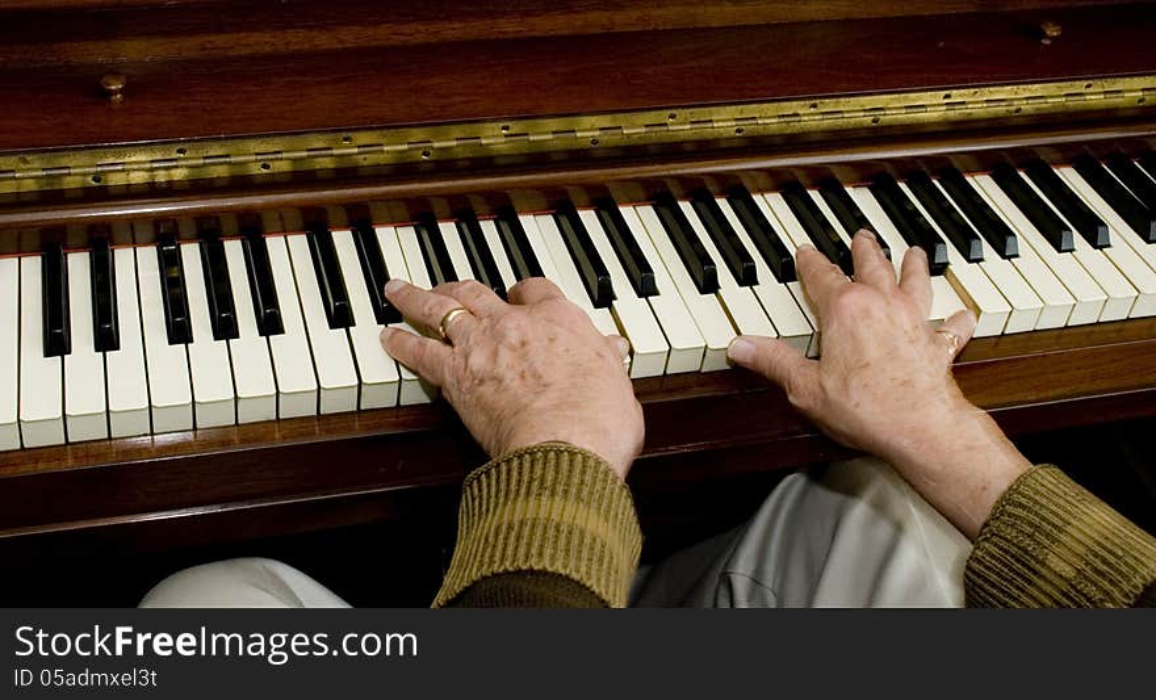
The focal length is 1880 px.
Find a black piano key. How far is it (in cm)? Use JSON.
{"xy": [218, 285], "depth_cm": 110.5}
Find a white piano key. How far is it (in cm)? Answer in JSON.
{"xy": [83, 359], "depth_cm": 105.0}
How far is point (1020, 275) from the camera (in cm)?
119.2
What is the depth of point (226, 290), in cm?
110.0
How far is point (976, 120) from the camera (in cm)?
124.6
